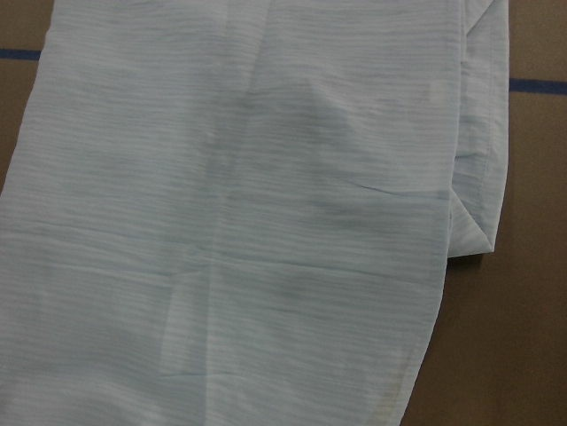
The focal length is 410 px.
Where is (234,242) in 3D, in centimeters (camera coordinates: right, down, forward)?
(-3.6, 2.2, 29.3)

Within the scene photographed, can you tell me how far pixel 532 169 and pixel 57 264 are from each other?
35.0 cm

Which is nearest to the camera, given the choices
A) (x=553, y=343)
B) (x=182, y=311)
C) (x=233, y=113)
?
(x=553, y=343)

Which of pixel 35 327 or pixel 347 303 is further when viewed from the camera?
pixel 35 327

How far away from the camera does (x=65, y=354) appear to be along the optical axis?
298 mm

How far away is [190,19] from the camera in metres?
0.345

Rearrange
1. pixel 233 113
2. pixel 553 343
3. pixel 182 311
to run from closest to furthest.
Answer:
pixel 553 343
pixel 182 311
pixel 233 113

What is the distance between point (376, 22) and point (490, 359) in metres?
0.249

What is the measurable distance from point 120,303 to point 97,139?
0.443 feet

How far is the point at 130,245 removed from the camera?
0.309m

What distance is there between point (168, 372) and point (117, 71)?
245 mm

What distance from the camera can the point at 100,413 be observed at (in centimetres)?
28.4

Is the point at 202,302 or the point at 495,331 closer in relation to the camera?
the point at 495,331

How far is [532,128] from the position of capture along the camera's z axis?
0.904 ft

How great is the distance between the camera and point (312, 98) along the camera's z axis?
0.302m

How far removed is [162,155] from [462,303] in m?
0.239

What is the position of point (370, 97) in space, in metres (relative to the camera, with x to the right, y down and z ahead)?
(0.062, -0.082, 0.295)

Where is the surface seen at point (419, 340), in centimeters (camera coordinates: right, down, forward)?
(8.5, 8.1, 25.7)

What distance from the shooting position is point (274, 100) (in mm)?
309

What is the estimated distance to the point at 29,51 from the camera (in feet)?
1.230

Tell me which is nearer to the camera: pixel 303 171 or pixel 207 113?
pixel 303 171

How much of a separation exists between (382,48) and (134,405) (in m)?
0.310

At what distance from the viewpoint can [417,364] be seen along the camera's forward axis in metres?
0.255
